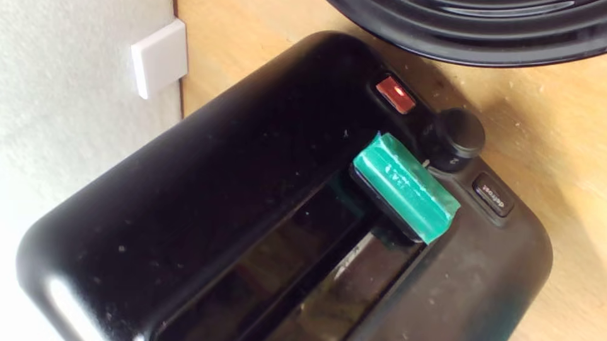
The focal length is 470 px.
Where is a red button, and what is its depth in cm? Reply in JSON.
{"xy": [396, 93], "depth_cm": 26.1}
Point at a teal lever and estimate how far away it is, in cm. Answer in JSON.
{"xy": [405, 188], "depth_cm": 21.7}
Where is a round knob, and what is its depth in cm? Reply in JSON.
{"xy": [456, 136], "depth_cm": 24.3}
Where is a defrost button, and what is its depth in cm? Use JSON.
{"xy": [492, 195], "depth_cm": 25.7}
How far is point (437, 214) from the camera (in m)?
0.215
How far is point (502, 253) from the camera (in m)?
0.249
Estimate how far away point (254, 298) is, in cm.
19.8
